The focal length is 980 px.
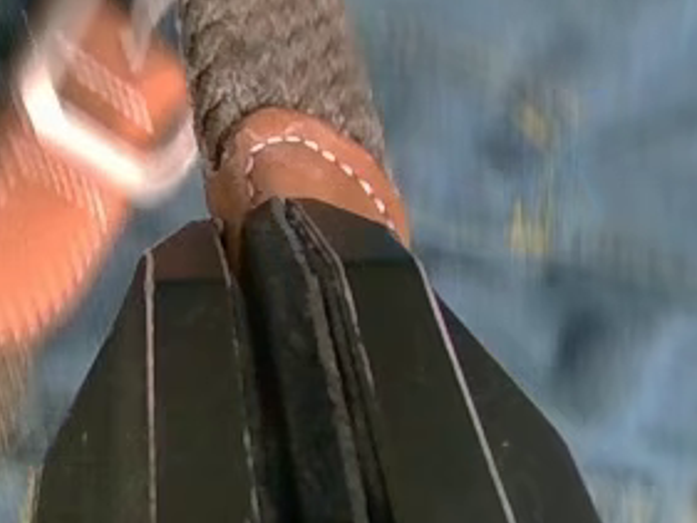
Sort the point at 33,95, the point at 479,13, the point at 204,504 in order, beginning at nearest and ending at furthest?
the point at 204,504, the point at 33,95, the point at 479,13

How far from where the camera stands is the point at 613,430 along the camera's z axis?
0.881 feet

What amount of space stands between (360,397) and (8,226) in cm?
9.0

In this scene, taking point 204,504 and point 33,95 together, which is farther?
point 33,95

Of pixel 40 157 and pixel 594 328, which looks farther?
pixel 594 328

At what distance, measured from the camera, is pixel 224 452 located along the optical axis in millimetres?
62

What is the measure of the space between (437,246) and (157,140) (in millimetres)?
88

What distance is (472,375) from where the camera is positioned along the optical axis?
0.069 metres

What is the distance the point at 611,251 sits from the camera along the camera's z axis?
0.861 ft

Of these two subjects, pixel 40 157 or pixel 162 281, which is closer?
pixel 162 281

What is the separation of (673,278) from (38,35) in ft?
0.626

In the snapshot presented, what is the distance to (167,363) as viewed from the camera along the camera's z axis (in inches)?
2.63

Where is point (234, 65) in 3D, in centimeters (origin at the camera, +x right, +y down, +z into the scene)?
(-1.2, -2.0, 9.9)

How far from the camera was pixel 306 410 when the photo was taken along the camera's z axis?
0.216 ft

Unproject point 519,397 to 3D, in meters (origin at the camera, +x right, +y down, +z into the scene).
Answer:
(0.011, 0.009, 0.068)

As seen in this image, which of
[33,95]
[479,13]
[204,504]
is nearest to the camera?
[204,504]

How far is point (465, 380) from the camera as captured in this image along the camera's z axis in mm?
68

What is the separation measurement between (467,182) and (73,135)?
0.108 m

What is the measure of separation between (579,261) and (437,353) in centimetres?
19.3

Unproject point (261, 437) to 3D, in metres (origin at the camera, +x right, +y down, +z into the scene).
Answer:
(-0.006, 0.012, 0.066)

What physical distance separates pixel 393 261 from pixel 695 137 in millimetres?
229

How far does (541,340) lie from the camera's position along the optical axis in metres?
0.248

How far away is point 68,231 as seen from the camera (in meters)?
0.145
